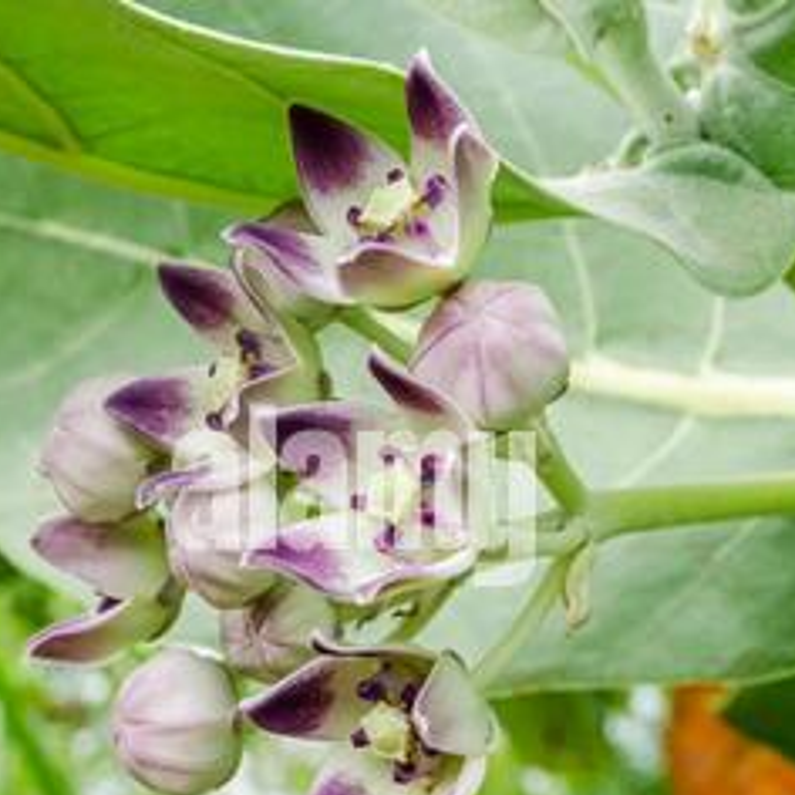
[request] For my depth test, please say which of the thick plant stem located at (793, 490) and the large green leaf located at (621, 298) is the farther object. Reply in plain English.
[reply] Of the thick plant stem located at (793, 490) and the large green leaf located at (621, 298), the one sitting further away is the large green leaf.
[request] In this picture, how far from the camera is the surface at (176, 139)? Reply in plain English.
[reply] Looking through the camera, the surface at (176, 139) is about 49.0 centimetres away.
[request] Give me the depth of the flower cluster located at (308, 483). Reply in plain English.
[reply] The flower cluster located at (308, 483) appears at a camera distance of 43.4 centimetres.
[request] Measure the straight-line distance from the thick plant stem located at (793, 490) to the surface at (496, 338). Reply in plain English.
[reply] Between the thick plant stem located at (793, 490) and the surface at (496, 338), the distance is 6.7 centimetres.
